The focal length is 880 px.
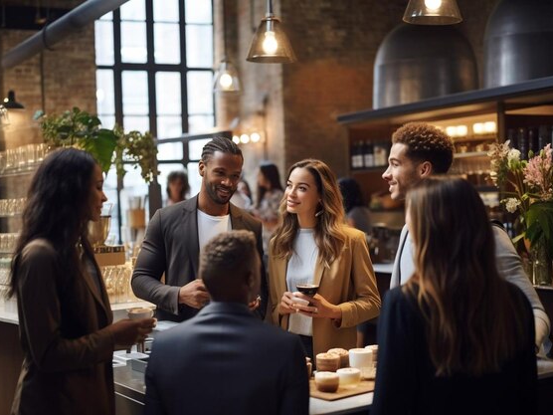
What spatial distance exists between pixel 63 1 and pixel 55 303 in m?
10.1

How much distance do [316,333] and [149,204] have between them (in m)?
3.21

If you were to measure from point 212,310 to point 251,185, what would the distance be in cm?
1080

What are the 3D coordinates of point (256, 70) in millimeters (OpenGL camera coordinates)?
(-302, 2031, -13014)

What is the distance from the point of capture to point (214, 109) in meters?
13.9

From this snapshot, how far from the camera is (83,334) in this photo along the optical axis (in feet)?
9.04

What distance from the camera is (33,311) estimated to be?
262 centimetres

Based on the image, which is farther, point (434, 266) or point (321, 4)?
point (321, 4)

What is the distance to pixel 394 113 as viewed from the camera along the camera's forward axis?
946 centimetres

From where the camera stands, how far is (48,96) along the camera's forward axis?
12.0 metres

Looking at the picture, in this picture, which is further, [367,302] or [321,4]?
[321,4]

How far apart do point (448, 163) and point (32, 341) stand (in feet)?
5.64

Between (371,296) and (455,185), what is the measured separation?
1.59 meters

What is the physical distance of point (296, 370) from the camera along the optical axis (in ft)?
7.91

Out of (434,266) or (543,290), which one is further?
(543,290)

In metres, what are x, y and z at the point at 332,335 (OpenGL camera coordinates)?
(0.24, -0.56, -3.82)

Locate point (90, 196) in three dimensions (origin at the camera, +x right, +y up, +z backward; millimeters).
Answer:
(-589, 35, -2773)

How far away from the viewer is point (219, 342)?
238 centimetres

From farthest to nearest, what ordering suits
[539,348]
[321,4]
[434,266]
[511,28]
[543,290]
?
[321,4], [511,28], [543,290], [539,348], [434,266]

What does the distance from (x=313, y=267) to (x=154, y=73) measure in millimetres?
10157

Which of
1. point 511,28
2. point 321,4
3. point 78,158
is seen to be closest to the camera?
point 78,158

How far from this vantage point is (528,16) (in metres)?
8.26

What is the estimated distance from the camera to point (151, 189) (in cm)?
670
